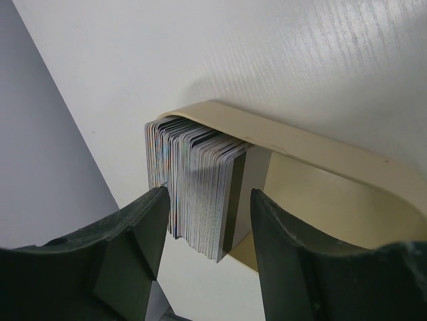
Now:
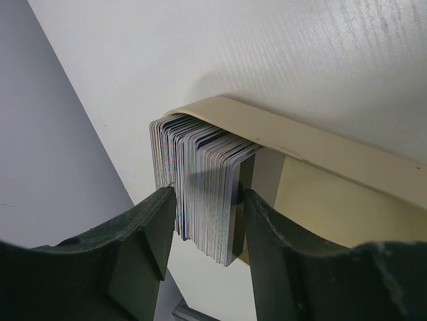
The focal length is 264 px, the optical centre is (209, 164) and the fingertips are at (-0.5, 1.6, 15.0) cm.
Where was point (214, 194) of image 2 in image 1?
[207, 191]
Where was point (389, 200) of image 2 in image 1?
[366, 189]
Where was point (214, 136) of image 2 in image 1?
[207, 135]
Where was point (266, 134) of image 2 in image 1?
[255, 133]
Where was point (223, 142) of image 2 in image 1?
[216, 141]
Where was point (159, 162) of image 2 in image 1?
[152, 162]
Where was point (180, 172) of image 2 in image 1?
[174, 171]
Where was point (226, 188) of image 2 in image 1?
[219, 185]
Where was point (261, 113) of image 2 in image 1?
[249, 116]
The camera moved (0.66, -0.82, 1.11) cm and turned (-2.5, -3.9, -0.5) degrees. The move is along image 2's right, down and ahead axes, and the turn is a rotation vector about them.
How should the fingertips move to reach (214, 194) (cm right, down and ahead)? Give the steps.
Same point in image 1: (207, 191)
Lens distortion: small
Corrected for the turn = (207, 191) rotated by (2.5, 3.9, 0.5) degrees = (225, 179)
Parallax in y = 179 - 194 = -15 px
Pixels from centre = 179 - 164 = 15 px
Depth = (focal length * move down - pixels from centre * move ahead) / parallax = (264 * (-0.82) - 15 * 1.11) / (-15) = (-216.48 - 16.65) / (-15) = -233.13 / (-15) = 15.5 cm
Right of the camera = (x - centre x) * depth / focal length = (214 - 209) * 15.5 / 264 = 0.3 cm
Down from the camera = (y - centre y) * depth / focal length = (194 - 164) * 15.5 / 264 = 1.8 cm
From the fingertips = (right, down, depth) - fingertips = (0.3, 1.8, 15.5) - (-0.5, 1.6, 15.0) = (0.8, 0.2, 0.5) cm
Is that point where the fingertips would close? yes
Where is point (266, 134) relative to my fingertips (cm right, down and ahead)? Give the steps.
Same point in image 1: (255, 133)
Lens distortion: small
Corrected for the turn = (255, 133) rotated by (2.5, 3.9, 0.5) degrees = (274, 121)
Parallax in y = 121 - 134 = -13 px
Pixels from centre = 121 - 164 = -43 px
Depth = (focal length * move down - pixels from centre * move ahead) / parallax = (264 * (-0.82) - (-43) * 1.11) / (-13) = (-216.48 - (-47.73)) / (-13) = -168.75 / (-13) = 13.0 cm
Right of the camera = (x - centre x) * depth / focal length = (266 - 209) * 13.0 / 264 = 2.8 cm
Down from the camera = (y - centre y) * depth / focal length = (134 - 164) * 13.0 / 264 = -1.5 cm
From the fingertips = (right, down, depth) - fingertips = (2.8, -1.5, 13.0) - (-0.5, 1.6, 15.0) = (3.3, -3.1, -2.0) cm
Is that point where the fingertips would close? no
